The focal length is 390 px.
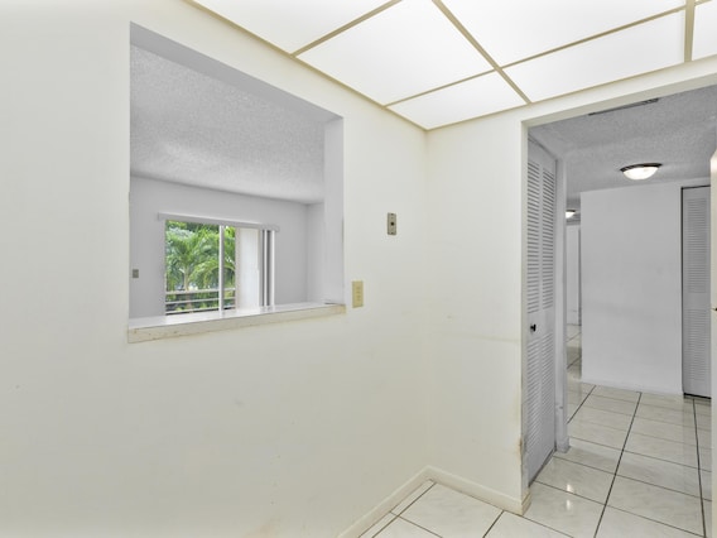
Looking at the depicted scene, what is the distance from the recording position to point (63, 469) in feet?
3.41

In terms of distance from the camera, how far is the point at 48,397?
1.01m

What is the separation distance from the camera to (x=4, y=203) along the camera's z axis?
0.94 meters

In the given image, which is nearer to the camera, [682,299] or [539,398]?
[539,398]

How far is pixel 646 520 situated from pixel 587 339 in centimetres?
266

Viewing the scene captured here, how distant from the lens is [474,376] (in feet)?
7.35

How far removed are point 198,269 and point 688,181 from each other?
6.40 meters

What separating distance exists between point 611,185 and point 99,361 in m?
4.70

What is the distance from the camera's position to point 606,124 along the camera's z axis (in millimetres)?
2429

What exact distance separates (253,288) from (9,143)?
5.75m

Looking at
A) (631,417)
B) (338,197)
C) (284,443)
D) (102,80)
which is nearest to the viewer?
(102,80)

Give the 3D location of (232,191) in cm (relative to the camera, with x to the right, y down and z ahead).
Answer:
(-182, -113, 565)

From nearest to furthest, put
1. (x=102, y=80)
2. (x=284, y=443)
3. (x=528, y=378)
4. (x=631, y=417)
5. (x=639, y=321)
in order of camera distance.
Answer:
1. (x=102, y=80)
2. (x=284, y=443)
3. (x=528, y=378)
4. (x=631, y=417)
5. (x=639, y=321)

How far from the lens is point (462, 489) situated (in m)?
2.27

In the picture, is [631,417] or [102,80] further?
[631,417]

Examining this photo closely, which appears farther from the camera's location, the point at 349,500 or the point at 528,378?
the point at 528,378

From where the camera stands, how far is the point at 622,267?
4171 mm

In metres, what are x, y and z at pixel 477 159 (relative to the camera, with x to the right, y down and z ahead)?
(0.68, -0.63, 2.22)

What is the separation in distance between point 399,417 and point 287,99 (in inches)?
69.1

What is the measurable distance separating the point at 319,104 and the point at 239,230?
17.0ft

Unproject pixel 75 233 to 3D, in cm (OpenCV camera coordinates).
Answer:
(-77, -10, 106)

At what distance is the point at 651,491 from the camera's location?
7.39 ft

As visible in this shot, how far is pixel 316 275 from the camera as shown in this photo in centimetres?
733
